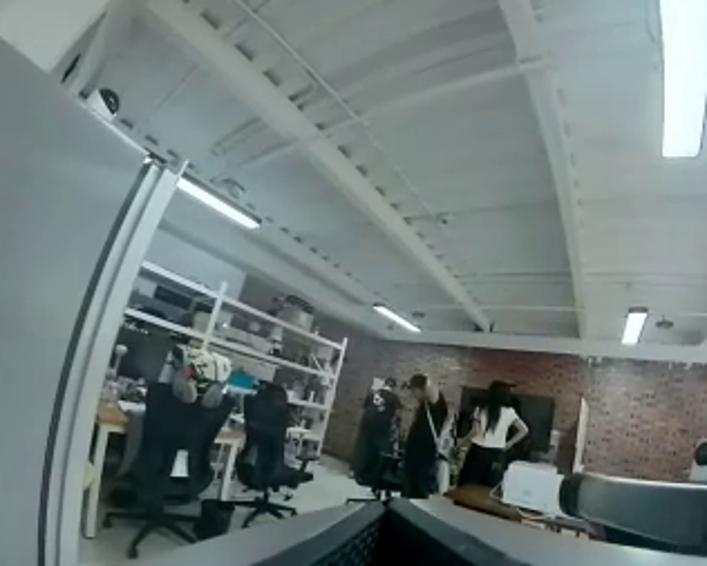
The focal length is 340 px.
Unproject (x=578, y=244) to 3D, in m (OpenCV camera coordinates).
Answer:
(1.742, -0.341, 2.330)

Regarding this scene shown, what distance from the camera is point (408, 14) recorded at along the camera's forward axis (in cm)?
142.8

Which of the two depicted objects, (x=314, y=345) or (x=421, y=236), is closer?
(x=421, y=236)

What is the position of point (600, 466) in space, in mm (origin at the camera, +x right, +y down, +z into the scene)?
(3228, 2356, 3343)

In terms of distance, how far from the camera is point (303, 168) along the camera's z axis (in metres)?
2.844

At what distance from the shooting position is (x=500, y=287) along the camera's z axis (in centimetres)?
395.9

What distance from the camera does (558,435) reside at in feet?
12.309

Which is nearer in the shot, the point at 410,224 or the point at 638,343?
the point at 410,224

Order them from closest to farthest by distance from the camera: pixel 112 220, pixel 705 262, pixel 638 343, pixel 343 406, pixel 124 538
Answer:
pixel 112 220, pixel 124 538, pixel 705 262, pixel 638 343, pixel 343 406

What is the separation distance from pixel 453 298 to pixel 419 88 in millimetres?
2893

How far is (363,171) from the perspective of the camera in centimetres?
266.8

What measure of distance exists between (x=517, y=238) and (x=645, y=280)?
1.487 metres

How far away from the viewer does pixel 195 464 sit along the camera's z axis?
174.3 cm

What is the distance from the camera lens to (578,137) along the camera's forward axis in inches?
67.61

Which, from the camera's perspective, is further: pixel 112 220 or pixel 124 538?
pixel 124 538

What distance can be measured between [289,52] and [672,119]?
1896mm

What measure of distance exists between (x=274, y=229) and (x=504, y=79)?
2.988 m

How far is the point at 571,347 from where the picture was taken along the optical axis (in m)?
4.277

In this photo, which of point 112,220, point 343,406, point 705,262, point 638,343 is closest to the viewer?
point 112,220

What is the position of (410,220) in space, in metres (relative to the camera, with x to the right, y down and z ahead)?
(0.528, -0.597, 3.162)

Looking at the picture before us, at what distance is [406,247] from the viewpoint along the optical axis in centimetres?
329.0

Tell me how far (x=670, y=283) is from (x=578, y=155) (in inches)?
81.81

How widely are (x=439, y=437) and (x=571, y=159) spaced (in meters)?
2.434
